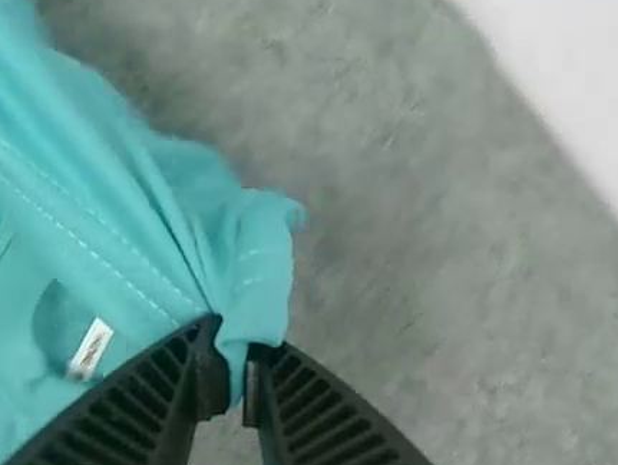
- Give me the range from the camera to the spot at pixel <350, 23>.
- It's roughly 31.1 cm from the lens.
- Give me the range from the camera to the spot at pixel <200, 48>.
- It's roughly 27.3 cm from the lens.
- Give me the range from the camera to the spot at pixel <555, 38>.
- It's roughly 35.1 cm from the lens.
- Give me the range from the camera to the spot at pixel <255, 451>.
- It's roughly 28.7 cm from the lens.
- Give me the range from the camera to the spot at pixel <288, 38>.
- It's roughly 29.5 cm from the lens.
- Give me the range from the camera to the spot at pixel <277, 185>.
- It's roughly 29.1 cm from the lens.
